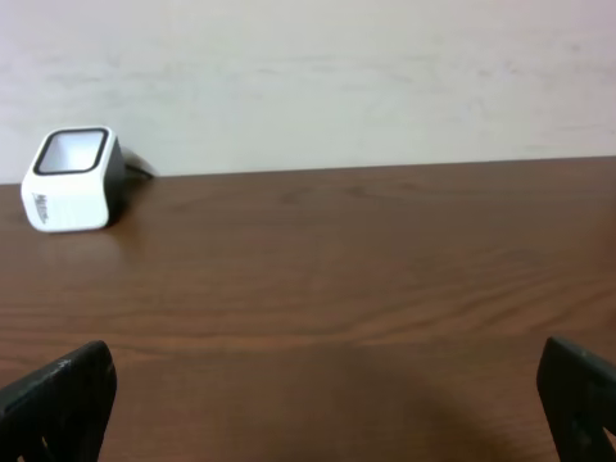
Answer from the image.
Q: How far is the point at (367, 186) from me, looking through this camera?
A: Depth: 0.544 metres.
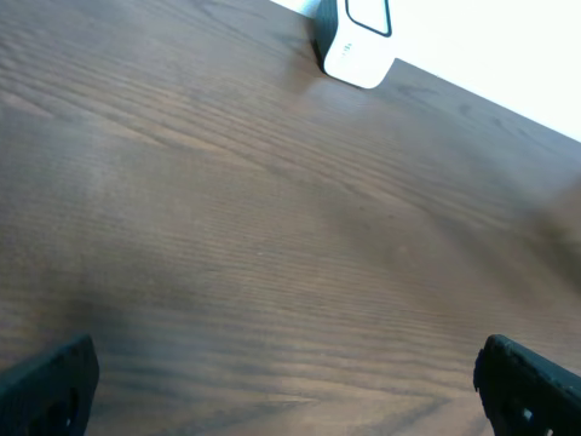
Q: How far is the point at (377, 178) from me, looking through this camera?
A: Depth: 0.405 metres.
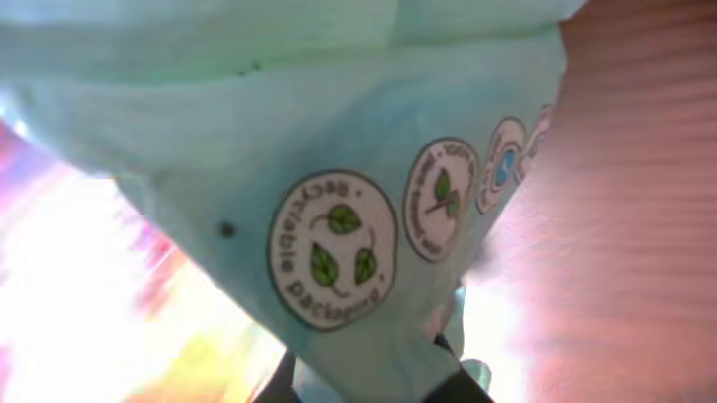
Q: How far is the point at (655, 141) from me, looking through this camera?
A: Depth: 0.091 metres.
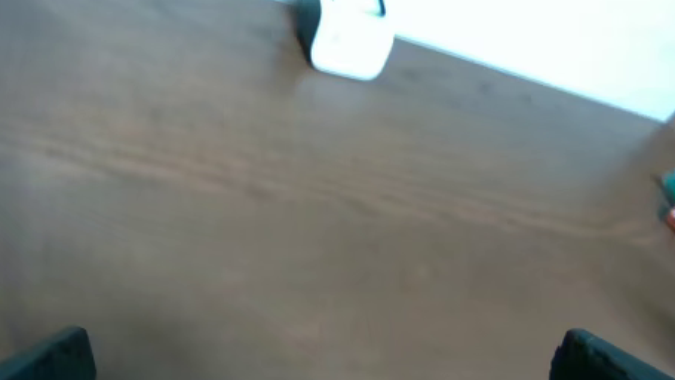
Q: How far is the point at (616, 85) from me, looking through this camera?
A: Depth: 0.850 metres.
